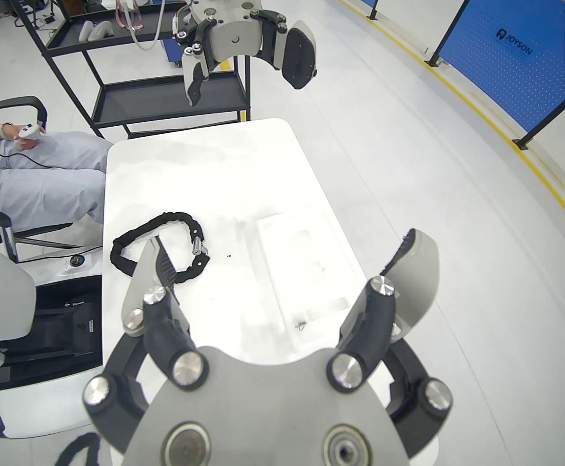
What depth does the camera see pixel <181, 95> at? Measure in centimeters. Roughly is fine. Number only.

112

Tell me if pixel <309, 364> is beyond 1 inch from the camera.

Yes

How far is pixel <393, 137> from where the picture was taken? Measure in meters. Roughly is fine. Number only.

1.79

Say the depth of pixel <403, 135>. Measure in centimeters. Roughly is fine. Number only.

181

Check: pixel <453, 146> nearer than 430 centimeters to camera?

Yes

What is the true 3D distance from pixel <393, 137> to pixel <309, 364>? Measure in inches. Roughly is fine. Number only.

85

